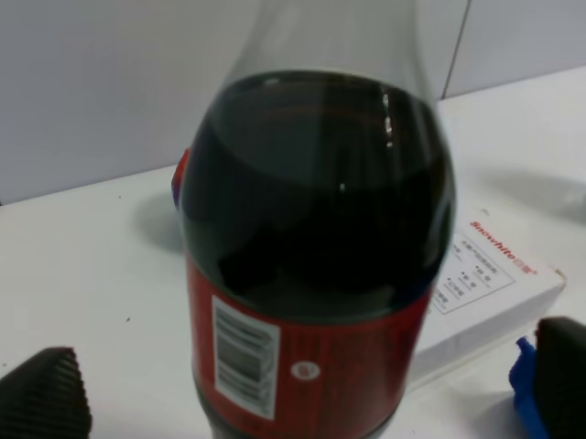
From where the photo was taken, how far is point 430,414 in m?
0.265

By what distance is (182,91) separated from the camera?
0.391 m

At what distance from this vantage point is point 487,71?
1.823ft

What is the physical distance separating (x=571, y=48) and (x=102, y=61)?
1.698 feet

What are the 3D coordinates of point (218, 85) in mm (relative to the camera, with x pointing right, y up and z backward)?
(-54, 95, -403)

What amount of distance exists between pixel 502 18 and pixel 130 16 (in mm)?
351

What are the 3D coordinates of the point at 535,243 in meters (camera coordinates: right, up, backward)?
(0.164, -0.018, -0.380)

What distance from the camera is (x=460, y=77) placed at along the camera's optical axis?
1.775 feet

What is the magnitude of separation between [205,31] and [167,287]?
0.175 metres

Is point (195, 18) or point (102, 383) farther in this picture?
point (195, 18)

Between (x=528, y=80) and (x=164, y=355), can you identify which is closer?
(x=164, y=355)

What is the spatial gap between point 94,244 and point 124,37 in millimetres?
130

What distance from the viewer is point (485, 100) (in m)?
0.561

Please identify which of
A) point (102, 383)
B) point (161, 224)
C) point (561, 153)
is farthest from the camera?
point (561, 153)

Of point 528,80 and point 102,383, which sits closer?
point 102,383

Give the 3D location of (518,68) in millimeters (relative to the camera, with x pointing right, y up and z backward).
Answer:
(234, 154, -583)

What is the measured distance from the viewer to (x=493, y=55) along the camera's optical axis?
1.788 feet

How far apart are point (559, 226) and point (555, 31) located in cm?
28.9

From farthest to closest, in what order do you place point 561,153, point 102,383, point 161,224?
point 561,153 > point 161,224 > point 102,383

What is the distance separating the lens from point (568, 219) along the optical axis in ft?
1.340

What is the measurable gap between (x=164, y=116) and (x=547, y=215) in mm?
285

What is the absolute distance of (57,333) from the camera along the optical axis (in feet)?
0.907

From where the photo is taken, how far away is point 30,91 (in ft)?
1.119
